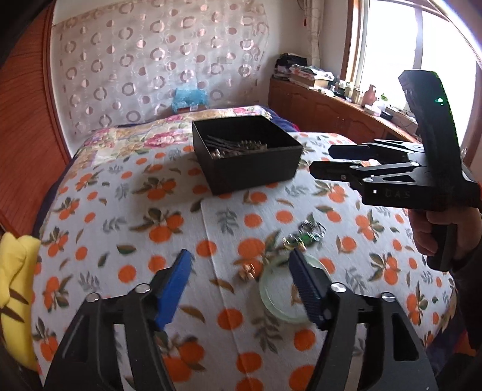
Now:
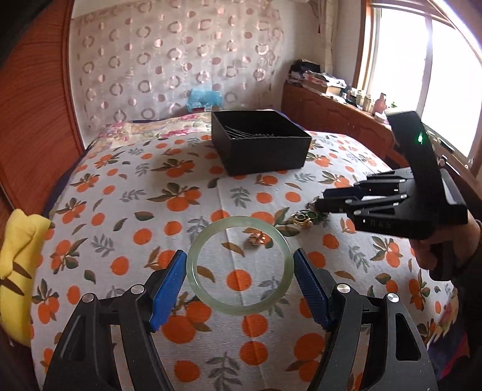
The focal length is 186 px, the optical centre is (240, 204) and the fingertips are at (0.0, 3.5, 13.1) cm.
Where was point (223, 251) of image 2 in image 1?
[211, 289]
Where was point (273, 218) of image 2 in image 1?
[264, 245]
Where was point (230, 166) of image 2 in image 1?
[214, 185]
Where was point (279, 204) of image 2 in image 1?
[269, 226]
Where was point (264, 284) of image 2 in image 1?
[257, 321]
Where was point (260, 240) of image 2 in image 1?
[250, 274]
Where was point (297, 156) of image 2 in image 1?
[287, 168]
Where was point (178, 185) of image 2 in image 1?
[159, 210]
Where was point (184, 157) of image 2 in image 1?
[165, 175]
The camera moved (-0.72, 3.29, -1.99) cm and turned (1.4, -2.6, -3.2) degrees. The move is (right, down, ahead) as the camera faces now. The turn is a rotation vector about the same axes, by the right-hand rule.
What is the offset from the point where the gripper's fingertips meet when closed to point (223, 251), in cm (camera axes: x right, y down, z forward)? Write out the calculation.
Same point in image 1: (211, 289)
Lens distortion: too large to triangulate
Depth by eye: about 17.1 cm
Right of the camera: about -1.6 cm
Down from the camera: about 4.5 cm
From the fingertips = (right, down, depth) - fingertips = (-1.6, 4.5, 17.1) - (0.0, 3.5, 13.1) = (-1.6, 1.0, 4.0) cm
Would the fingertips close on that exact spot? no
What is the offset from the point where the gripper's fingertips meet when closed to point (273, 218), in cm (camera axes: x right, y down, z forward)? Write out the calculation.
Same point in image 1: (264, 245)
Lens distortion: small
Without the rotation = (264, 245) rotated by (-1.4, 2.6, 3.2) degrees = (270, 252)
Disparity in y = 252 - 218 = 34 px
Pixels from centre = 252 - 204 = 48 px
Depth = (focal length * move down - pixels from centre * move ahead) / disparity = (186 * 3.29 - 48 * (-1.99)) / 34 = (611.94 - (-95.52)) / 34 = 707.46 / 34 = 20.8 cm
Right of the camera = (x - centre x) * depth / focal length = (273 - 240) * 20.8 / 186 = 3.7 cm
Down from the camera = (y - centre y) * depth / focal length = (218 - 204) * 20.8 / 186 = 1.6 cm
From the fingertips = (right, down, depth) - fingertips = (3.7, 1.6, 20.8) - (0.0, 3.5, 13.1) = (3.7, -1.9, 7.7) cm
Would the fingertips close on that exact spot? no
